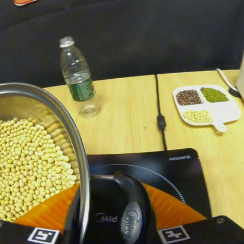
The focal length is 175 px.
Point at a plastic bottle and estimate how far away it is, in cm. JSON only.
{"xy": [78, 77], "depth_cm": 39.2}
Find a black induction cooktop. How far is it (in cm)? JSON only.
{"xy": [176, 170], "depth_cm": 23.6}
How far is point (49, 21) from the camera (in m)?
0.51
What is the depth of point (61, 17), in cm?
50.3
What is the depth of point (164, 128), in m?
0.36
